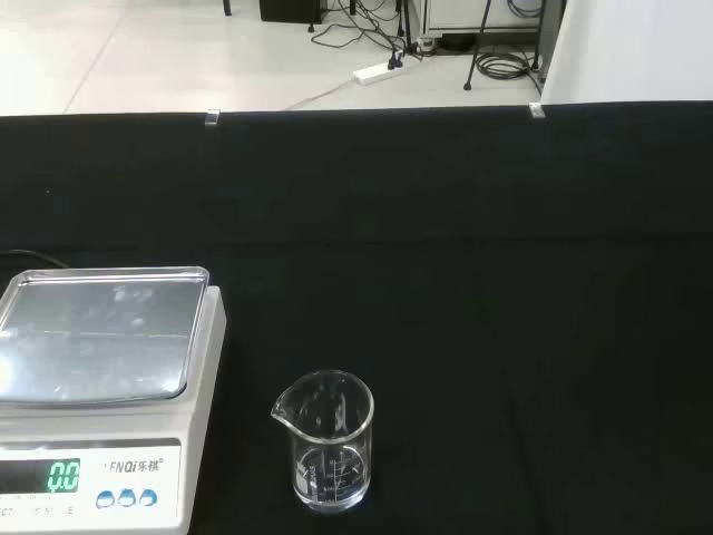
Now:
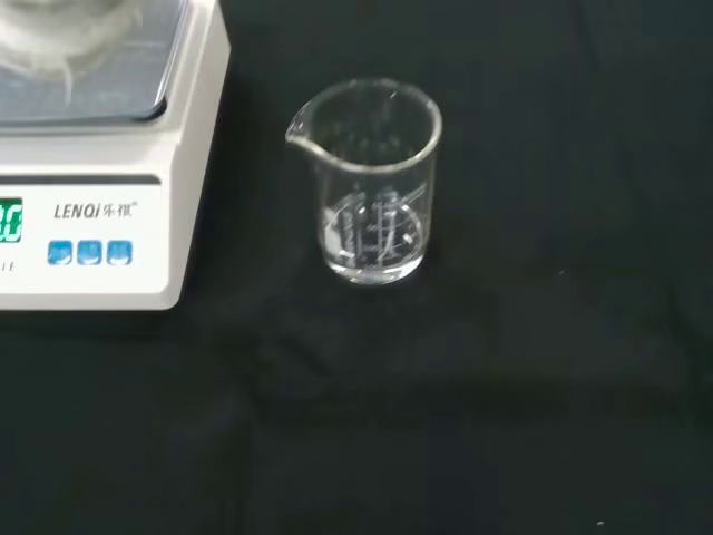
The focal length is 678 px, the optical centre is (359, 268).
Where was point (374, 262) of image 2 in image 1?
[332, 498]
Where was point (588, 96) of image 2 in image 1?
[485, 357]
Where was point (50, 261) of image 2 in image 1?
[98, 505]
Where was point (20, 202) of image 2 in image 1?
[78, 461]
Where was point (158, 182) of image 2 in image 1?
[179, 443]
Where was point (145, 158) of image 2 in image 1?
[170, 425]
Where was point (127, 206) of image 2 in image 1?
[156, 462]
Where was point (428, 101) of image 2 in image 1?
[364, 387]
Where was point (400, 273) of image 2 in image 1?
[351, 501]
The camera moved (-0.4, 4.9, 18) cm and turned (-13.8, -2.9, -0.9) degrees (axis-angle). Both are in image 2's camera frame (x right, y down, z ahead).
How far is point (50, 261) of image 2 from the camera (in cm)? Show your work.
Same point in image 1: (98, 505)
Lens distortion: small
Without the rotation = (98, 505) rotated by (13.8, 2.9, 0.9) degrees = (147, 327)
Parallax in x = 147 − 50 = 97 px
Pixels from centre = 147 − 359 = -212 px
Depth = (focal length × move right − pixels from centre × move ahead) ÷ parallax = (678 × (-0.4) − (-212) × 18) ÷ 97 = (-271.2 − (-3816)) ÷ 97 = 3544.8 ÷ 97 = 36.5 cm
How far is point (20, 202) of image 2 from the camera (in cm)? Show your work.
Same point in image 1: (78, 461)
Lens distortion: small
Without the rotation = (78, 461) rotated by (13.8, 2.9, 0.9) degrees = (125, 287)
Parallax in x = 125 − 20 = 105 px
Pixels from centre = 125 − 359 = -234 px
Depth = (focal length × move right − pixels from centre × move ahead) ÷ parallax = (678 × (-0.4) − (-234) × 18) ÷ 105 = (-271.2 − (-4212)) ÷ 105 = 3940.8 ÷ 105 = 37.5 cm
